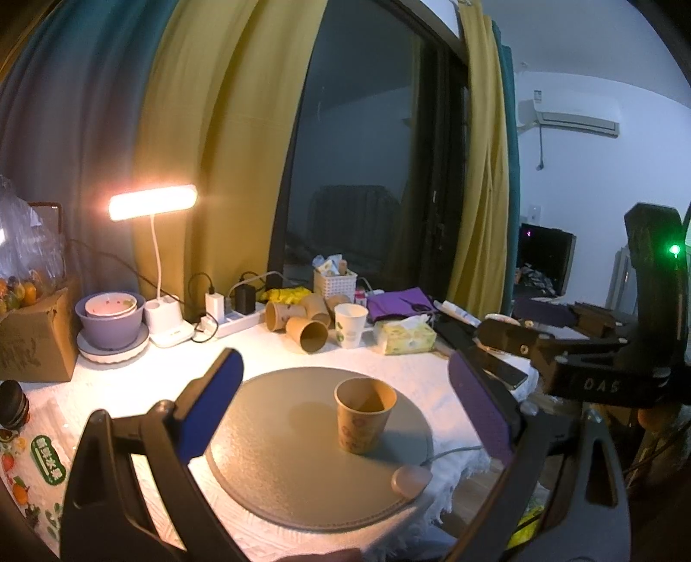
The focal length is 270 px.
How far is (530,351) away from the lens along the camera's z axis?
121 millimetres

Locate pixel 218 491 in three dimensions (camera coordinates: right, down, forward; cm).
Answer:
(-13.7, 23.1, 19.4)

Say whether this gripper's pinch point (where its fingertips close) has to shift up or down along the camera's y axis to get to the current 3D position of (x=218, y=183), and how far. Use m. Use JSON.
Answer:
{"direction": "up", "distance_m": 0.250}

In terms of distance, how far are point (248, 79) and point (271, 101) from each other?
0.08m

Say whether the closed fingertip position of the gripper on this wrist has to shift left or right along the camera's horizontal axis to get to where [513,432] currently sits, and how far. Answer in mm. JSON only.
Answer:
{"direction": "right", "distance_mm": 53}

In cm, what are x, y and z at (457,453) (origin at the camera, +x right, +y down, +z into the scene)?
(15.6, 24.0, 28.3)

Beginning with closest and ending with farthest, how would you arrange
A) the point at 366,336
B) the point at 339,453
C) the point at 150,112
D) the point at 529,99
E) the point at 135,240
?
the point at 339,453, the point at 150,112, the point at 135,240, the point at 366,336, the point at 529,99

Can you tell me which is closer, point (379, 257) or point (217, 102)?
point (217, 102)

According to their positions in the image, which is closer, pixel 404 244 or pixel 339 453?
pixel 339 453

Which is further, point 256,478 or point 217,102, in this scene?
point 217,102

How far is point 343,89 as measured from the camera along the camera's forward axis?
31.26 inches

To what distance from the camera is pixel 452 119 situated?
3.792ft

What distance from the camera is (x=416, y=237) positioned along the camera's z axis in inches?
51.76

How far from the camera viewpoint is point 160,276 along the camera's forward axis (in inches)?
18.30

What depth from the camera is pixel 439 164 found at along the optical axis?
1177mm

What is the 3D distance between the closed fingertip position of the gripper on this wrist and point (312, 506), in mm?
219

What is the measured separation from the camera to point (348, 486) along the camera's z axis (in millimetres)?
232

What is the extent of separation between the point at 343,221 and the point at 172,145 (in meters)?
0.67

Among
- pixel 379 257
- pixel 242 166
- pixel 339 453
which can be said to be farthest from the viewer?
pixel 379 257

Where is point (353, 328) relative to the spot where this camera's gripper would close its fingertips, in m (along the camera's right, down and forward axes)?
(0.019, 0.068, 0.425)

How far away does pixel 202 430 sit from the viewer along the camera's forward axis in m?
0.07

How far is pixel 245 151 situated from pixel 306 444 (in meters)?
0.58

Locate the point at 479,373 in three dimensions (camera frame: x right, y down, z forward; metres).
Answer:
(0.052, 0.036, 0.087)

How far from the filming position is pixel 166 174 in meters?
0.41

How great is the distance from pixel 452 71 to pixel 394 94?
0.55 meters

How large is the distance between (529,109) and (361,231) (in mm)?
2139

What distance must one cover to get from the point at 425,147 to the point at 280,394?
1.32 m
